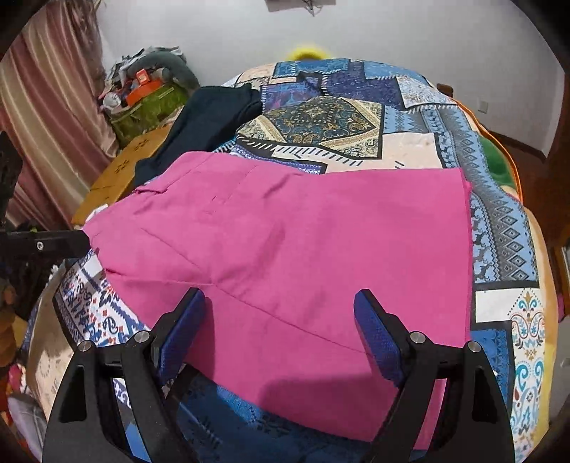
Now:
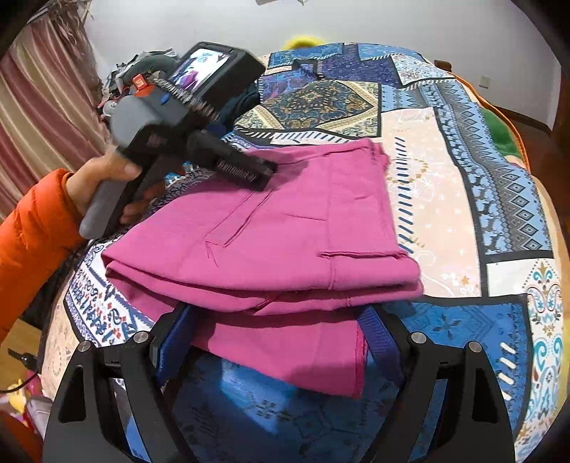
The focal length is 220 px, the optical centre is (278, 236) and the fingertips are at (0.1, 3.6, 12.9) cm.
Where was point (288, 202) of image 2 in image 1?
[287, 221]
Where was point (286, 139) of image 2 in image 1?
[287, 153]
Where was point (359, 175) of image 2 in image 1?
[359, 197]
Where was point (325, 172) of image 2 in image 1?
[326, 191]
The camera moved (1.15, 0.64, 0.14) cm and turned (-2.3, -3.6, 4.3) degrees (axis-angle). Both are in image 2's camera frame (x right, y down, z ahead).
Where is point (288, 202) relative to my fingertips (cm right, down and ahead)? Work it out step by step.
Match in image 1: (287, 221)
Lens distortion: too large to triangulate
Estimated depth ≈ 16.2 cm
Right of the camera = (x − centre x) × depth ÷ focal length = (288 − 278) × 16.2 ÷ 220 = 0.7 cm
Down from the camera = (y − centre y) × depth ÷ focal length = (202 − 236) × 16.2 ÷ 220 = -2.5 cm
Offset = (right, down, depth) − fingertips = (0.7, -2.5, 16.2) − (0.1, 3.6, 12.9) = (0.6, -6.1, 3.3) cm
Between the fingers? no
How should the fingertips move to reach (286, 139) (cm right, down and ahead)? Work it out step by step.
Match in image 1: (287, 153)
Lens distortion: small
Without the rotation = (287, 153) rotated by (2.3, 3.6, -4.3) degrees = (294, 141)
Parallax in x = 294 − 286 = 8 px, too small to triangulate
Estimated depth ≈ 30.2 cm
Right of the camera ≈ 1.2 cm
Down from the camera ≈ -14.3 cm
Offset = (right, down, depth) − fingertips = (1.2, -14.3, 30.2) − (0.1, 3.6, 12.9) = (1.1, -17.9, 17.3) cm
Between the fingers? no
